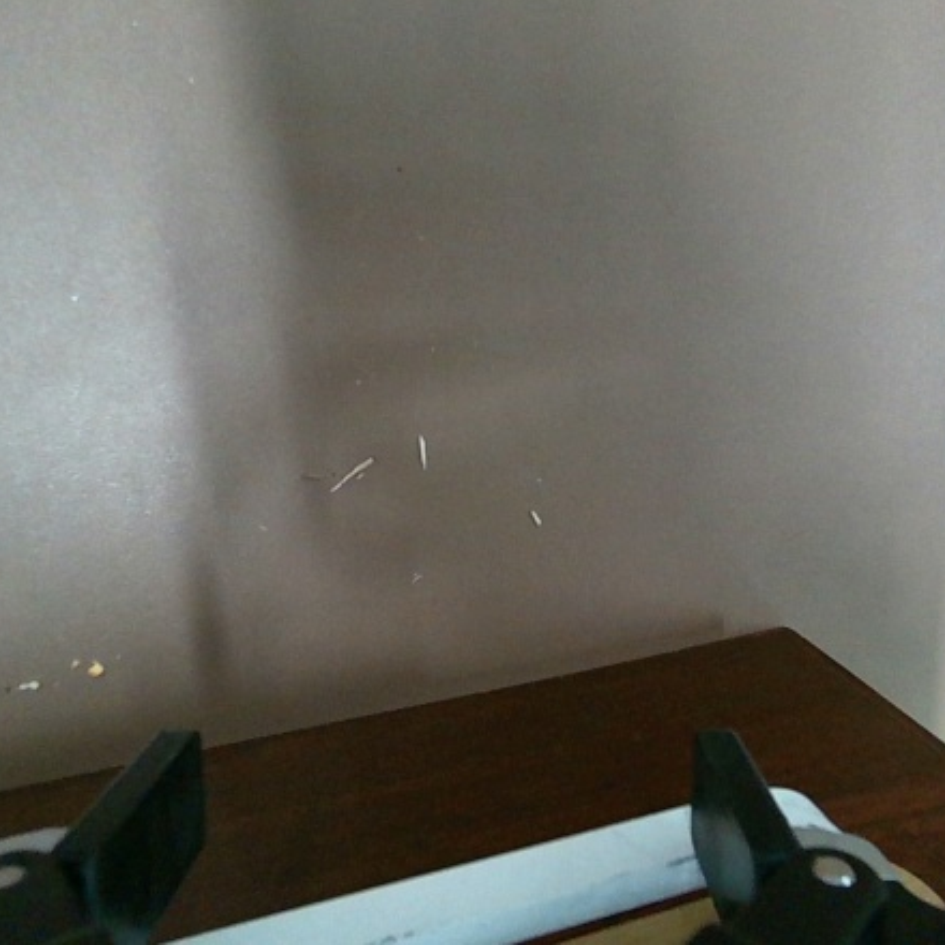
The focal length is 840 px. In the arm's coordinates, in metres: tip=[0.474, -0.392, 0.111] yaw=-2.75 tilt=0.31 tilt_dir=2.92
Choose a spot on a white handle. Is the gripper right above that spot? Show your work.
White handle: pixel (535, 892)
Going straight down, the gripper lands at: (374, 537)
Error right in the picture ≈ 0.020 m
Error up in the picture ≈ -0.044 m
Picture right, in the arm's axes = (cos(yaw), sin(yaw)) = (cos(-2.75), sin(-2.75)) = (-0.924, -0.382)
Picture up, in the arm's axes = (-sin(yaw), cos(yaw)) = (0.382, -0.924)
Move = error right × picture right + error up × picture up = 0.020 × (-0.924, -0.382) + (-0.044) × (0.382, -0.924) = (-0.035, 0.033) m
Target = tip + move = (0.474, -0.392) + (-0.035, 0.033) = (0.439, -0.359) m
Length of the move = √((-0.035)² + 0.033²) = 0.048 m
Lined up (within 0.02 m)? 0.048 ≥ 0.02, so no
